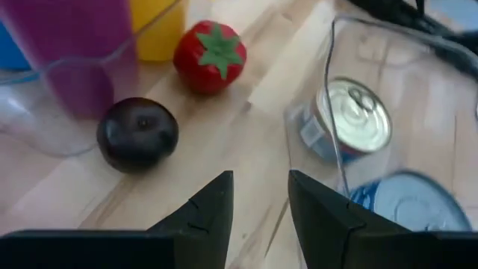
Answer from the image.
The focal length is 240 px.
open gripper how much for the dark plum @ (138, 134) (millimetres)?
~54 millimetres.

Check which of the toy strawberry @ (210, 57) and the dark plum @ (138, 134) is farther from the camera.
The toy strawberry.

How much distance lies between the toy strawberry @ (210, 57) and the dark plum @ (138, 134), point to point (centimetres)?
~9.0 centimetres.

